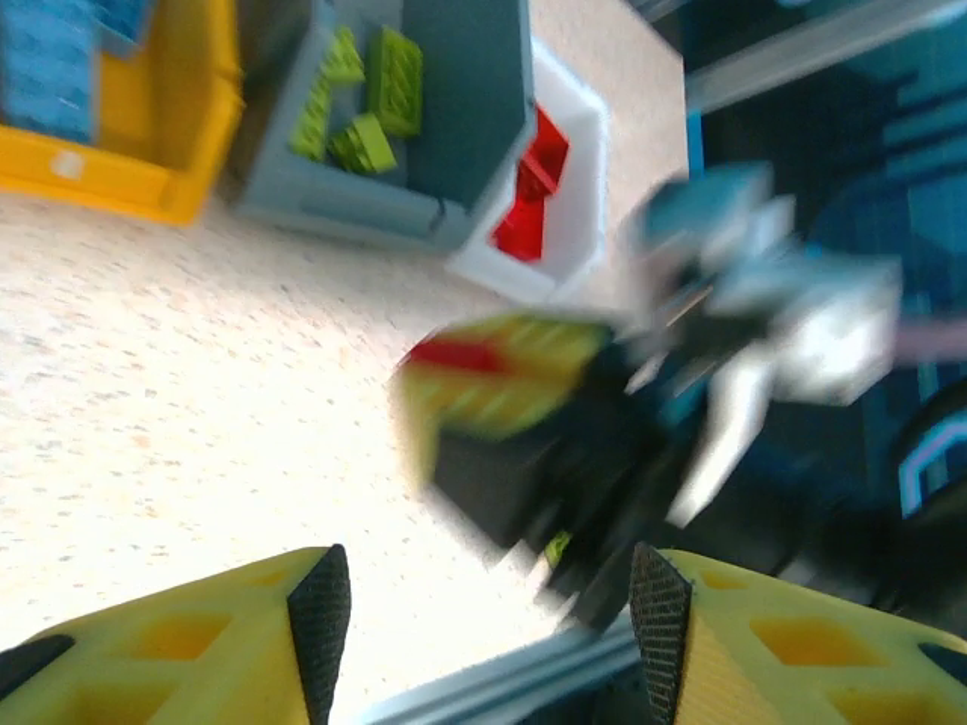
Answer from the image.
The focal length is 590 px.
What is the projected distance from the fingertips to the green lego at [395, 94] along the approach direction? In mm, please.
372 mm.
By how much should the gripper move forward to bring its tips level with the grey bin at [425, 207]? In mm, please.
297 mm.
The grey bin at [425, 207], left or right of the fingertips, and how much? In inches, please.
1.7 in left.
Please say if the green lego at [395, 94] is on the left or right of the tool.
Left.
